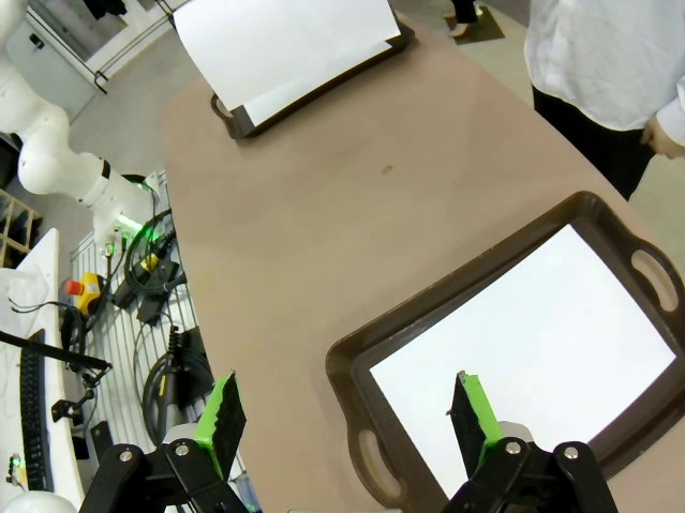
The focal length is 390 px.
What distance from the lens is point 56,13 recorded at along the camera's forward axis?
8.597 ft

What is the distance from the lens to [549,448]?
32.5 centimetres

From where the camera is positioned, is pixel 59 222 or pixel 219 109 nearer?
pixel 219 109

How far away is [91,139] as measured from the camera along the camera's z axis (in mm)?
2949

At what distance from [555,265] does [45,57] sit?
461.4 cm

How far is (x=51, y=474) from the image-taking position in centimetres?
63.4

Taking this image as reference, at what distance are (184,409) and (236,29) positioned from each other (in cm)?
66.5

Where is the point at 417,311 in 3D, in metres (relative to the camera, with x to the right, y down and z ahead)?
(0.085, 0.062, 0.430)

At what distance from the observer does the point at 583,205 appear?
40.3 centimetres

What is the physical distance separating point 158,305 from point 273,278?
1.300 feet

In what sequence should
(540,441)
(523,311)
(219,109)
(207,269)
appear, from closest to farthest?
(540,441) < (523,311) < (207,269) < (219,109)

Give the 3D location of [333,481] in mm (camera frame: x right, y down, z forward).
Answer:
(-10, 260, 396)

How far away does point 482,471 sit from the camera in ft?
0.254

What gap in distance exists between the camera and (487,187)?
47.9 cm

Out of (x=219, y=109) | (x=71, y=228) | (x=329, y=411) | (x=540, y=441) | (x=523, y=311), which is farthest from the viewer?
(x=71, y=228)

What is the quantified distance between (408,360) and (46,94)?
4554 millimetres

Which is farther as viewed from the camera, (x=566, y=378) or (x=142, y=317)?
(x=142, y=317)

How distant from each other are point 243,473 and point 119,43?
14.730ft

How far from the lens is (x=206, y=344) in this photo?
21.02 inches

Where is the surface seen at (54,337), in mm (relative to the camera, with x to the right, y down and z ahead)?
(-783, 215, 824)

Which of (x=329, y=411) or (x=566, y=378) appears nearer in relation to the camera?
(x=566, y=378)

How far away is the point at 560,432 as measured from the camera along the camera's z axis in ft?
1.077

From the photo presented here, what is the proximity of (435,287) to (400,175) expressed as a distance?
18.7 cm
